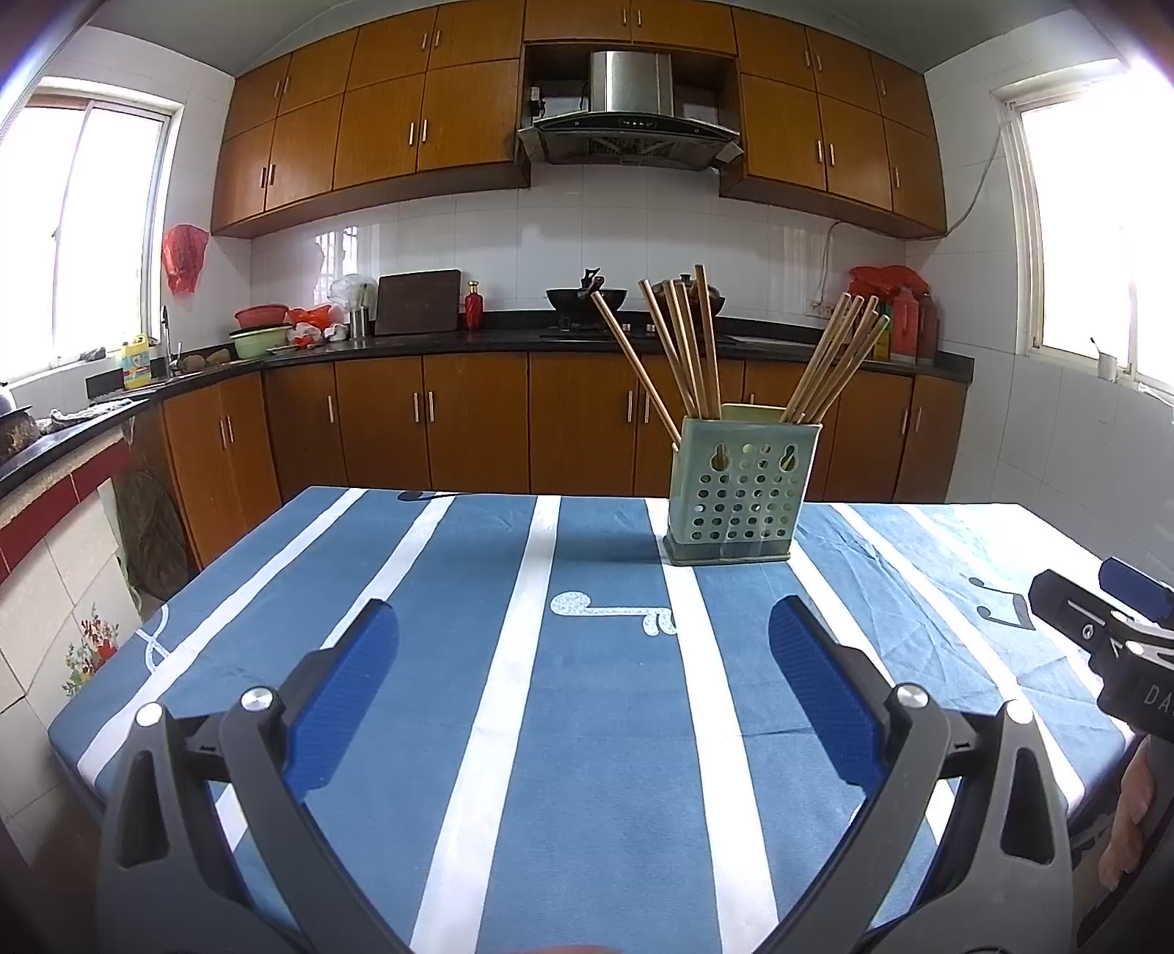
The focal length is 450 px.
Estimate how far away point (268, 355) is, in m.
1.564
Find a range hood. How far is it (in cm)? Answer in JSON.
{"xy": [629, 124], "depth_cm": 126.6}
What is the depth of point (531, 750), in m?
0.216
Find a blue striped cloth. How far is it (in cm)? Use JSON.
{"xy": [585, 753], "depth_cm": 21.5}
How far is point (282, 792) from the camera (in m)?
0.043
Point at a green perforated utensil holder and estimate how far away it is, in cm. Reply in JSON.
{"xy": [739, 468], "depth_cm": 37.4}
